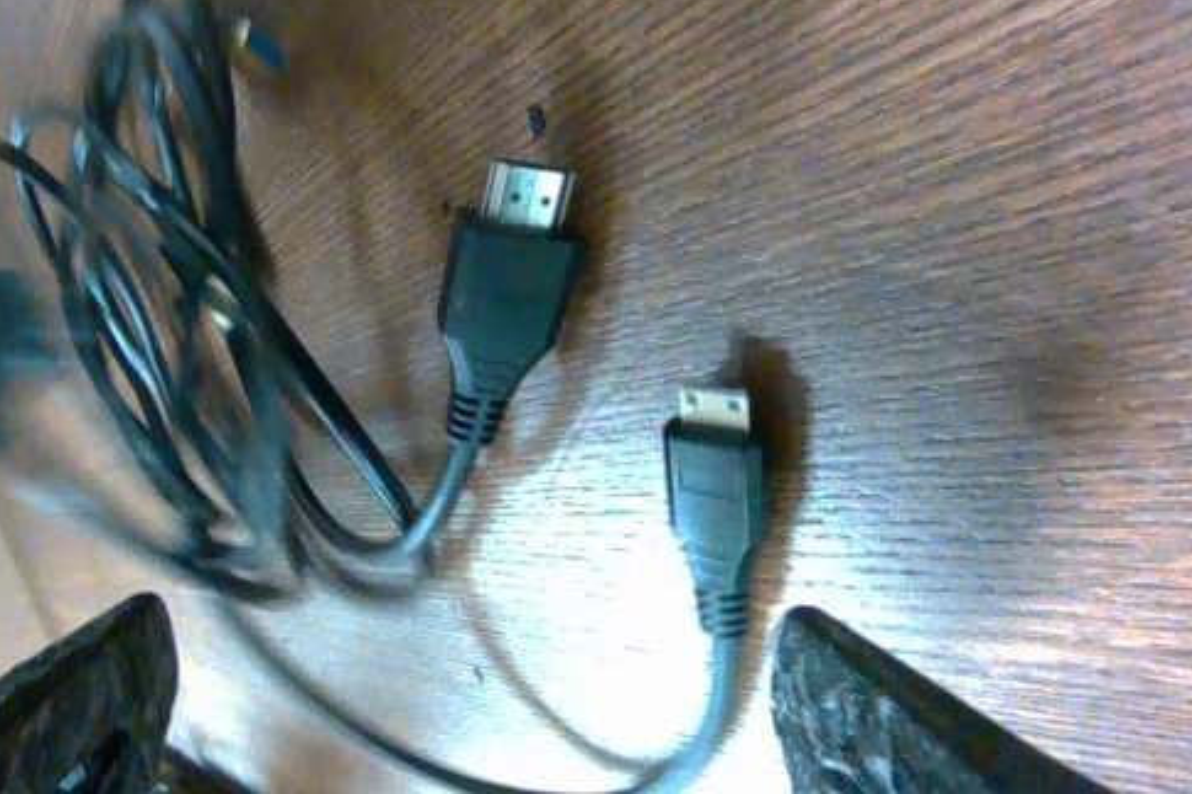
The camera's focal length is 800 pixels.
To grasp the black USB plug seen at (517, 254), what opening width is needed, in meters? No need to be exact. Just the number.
0.02
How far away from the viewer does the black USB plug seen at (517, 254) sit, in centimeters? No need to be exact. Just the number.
13
